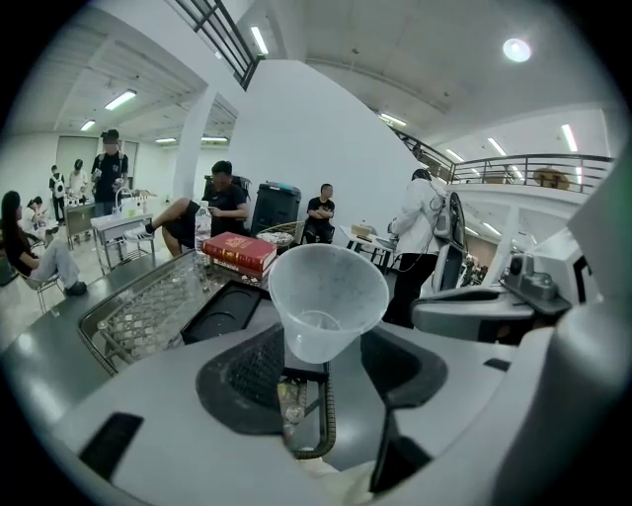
How far from the camera would you say the cup at (x=328, y=296) is, in centimeters? Just the number.
11.0

What's the depth to point (x=207, y=238), in centimeters? Just the number.
56.0

How far does the camera sit from point (x=212, y=225), in centimeters? Just the number.
116.3

Order point (x=265, y=312) and point (x=240, y=166) by distance to the camera: which is closest?
point (x=265, y=312)

From the camera, how far is point (x=401, y=132), in centimeters? Just the number.
345.8

distance camera point (x=200, y=173)
[centimeters] Just the number.
348.6

From where this photo was taken, how far away is point (x=326, y=300), in centimeters? Just the number.
11.1

